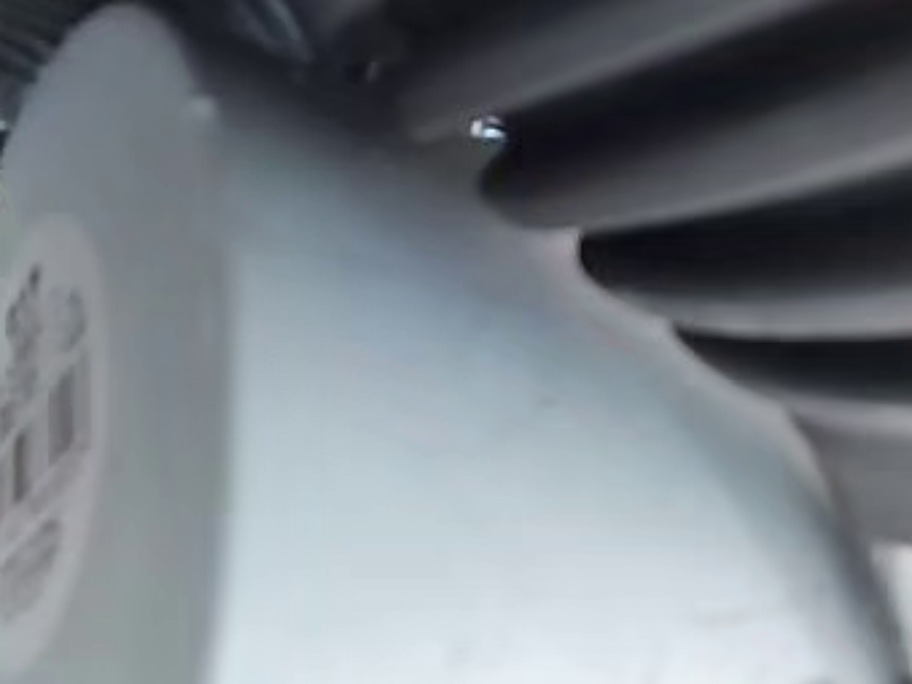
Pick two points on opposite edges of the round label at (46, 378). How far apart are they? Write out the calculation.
True size ≈ 4.1 cm
Endpoints: (15, 675), (63, 217)
Size in the image = √((63 - 15)² + (675 - 217)²) = 461 px
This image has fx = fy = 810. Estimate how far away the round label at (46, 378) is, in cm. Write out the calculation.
Depth = focal length · true size / size in the image = 810 · 4.1 / 461 = 7.2 cm
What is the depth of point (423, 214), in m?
0.066
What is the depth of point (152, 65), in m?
0.067
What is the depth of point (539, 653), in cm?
6.2
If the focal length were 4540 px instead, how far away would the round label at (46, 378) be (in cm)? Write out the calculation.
Depth = focal length · true size / size in the image = 4540 · 4.1 / 461 = 40.4 cm
